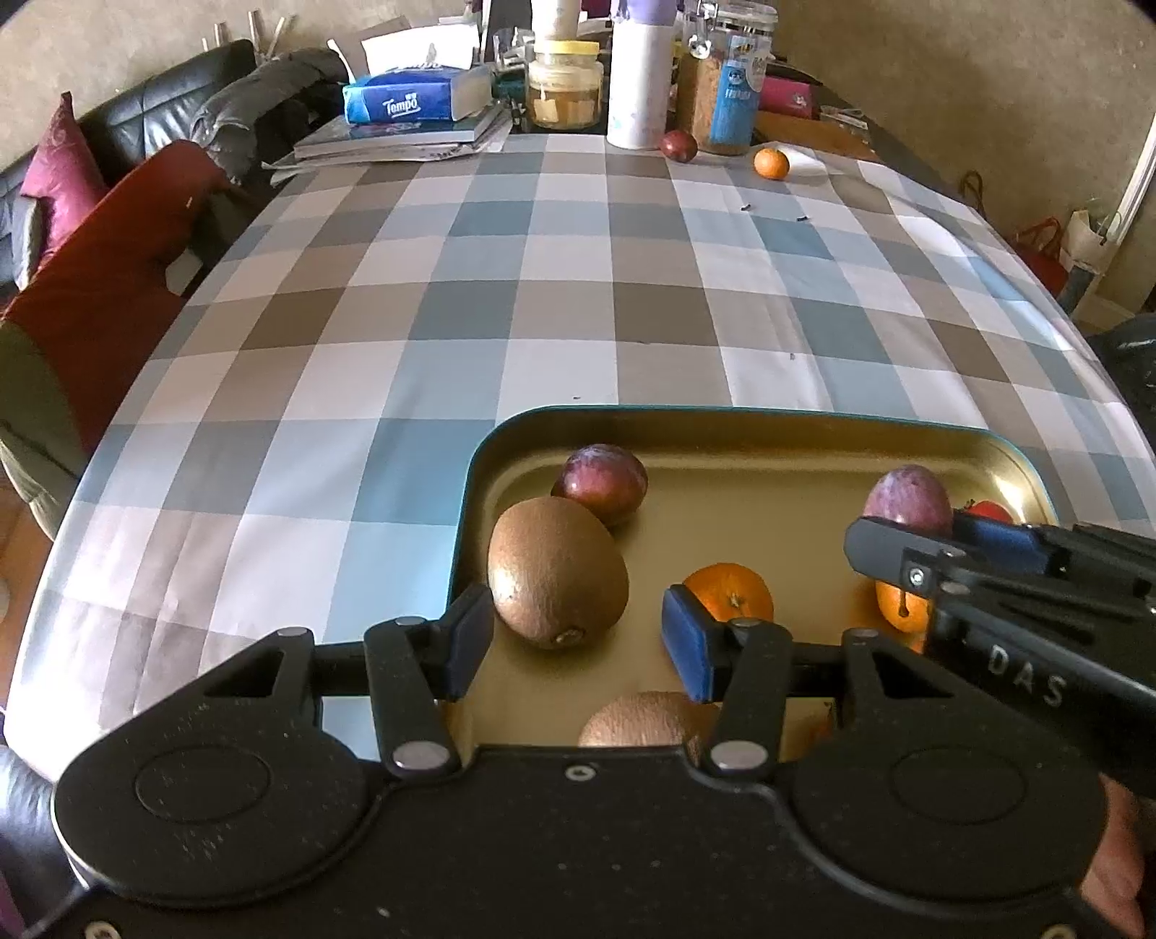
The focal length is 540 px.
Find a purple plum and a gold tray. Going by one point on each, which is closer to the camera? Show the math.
Purple plum: pixel (600, 481), depth ≈ 22.3 cm
Gold tray: pixel (759, 448), depth ≈ 26.2 cm
Comparison: 22.3 < 26.2
Answer: purple plum
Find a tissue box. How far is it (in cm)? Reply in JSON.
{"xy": [416, 98], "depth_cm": 50.5}
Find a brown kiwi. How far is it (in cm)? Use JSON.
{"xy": [557, 571], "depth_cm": 18.5}
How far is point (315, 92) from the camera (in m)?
0.731
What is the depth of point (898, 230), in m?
0.461
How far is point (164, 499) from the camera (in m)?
0.244
